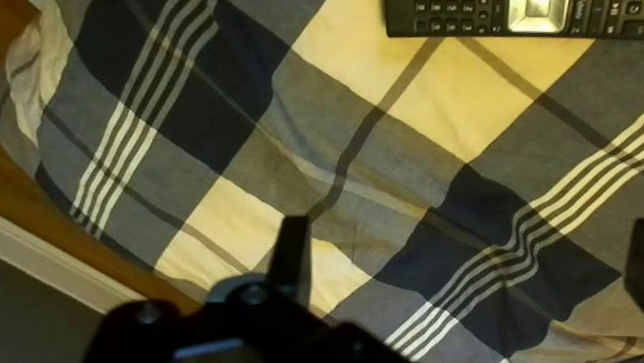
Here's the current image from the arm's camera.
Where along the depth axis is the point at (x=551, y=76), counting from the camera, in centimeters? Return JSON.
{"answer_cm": 38.0}
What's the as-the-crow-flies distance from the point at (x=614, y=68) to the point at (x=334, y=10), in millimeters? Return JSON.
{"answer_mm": 184}
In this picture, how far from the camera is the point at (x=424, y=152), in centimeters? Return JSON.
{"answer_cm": 44.0}
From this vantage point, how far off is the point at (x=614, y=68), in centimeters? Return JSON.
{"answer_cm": 36.7}
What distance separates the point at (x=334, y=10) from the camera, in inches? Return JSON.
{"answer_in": 15.1}
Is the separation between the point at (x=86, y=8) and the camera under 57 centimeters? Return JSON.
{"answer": true}
